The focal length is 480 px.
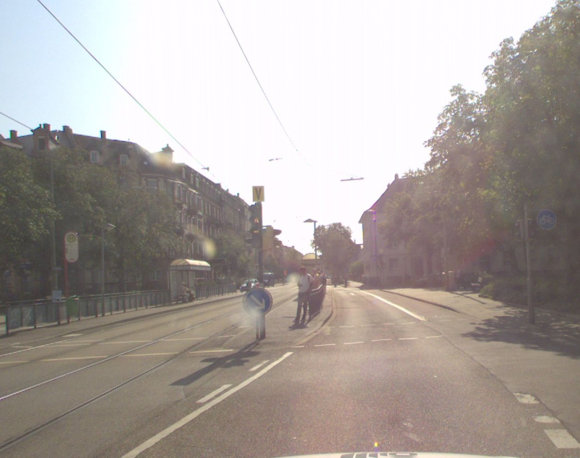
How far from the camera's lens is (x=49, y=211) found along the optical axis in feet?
108

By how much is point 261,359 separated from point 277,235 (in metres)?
3.94

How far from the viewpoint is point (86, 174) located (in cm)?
4341

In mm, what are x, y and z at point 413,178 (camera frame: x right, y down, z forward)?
(15512, -6203, 57857)

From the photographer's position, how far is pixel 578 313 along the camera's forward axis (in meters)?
13.2

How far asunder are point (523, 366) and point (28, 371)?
346 inches

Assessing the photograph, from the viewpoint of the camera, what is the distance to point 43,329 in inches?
708

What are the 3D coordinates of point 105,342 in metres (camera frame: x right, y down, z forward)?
(-4.74, 3.03, 13.48)

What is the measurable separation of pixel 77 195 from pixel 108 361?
3144cm

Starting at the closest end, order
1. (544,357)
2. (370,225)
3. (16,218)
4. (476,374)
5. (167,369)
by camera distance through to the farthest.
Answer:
(476,374) < (544,357) < (167,369) < (16,218) < (370,225)

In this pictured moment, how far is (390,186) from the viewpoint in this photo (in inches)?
2757

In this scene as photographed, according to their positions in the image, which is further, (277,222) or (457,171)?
(457,171)

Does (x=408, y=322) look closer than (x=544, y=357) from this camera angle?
No

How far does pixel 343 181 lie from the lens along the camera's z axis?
34.1 m

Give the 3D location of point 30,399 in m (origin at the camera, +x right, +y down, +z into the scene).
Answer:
(-3.41, 2.29, 6.94)

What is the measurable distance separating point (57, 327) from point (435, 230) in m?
34.0

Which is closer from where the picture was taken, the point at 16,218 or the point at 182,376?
the point at 182,376

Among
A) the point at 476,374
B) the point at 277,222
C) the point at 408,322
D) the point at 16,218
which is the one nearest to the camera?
the point at 476,374

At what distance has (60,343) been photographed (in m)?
14.0

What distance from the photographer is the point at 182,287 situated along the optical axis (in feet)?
108

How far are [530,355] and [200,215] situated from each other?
7535cm

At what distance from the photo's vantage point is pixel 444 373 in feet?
22.1

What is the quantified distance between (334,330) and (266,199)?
13.3ft
